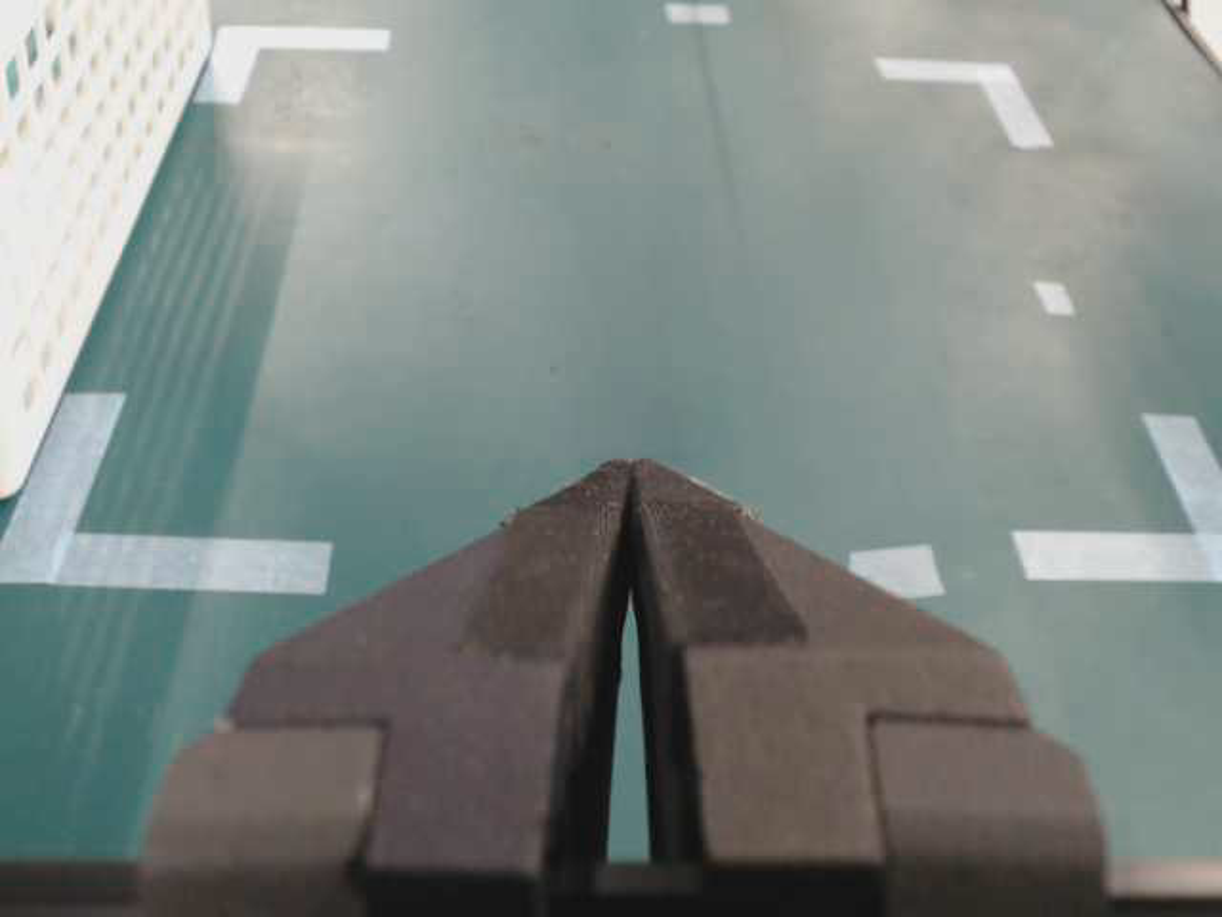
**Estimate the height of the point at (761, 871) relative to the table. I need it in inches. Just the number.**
8.0

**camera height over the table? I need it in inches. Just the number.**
10.2

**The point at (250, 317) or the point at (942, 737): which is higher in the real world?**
point at (942, 737)

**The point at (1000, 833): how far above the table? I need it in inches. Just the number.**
8.1

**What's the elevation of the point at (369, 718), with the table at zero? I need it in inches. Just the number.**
7.9

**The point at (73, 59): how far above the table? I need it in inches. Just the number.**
3.1

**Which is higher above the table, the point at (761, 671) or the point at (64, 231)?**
point at (761, 671)

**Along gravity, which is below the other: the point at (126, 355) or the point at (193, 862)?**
point at (126, 355)

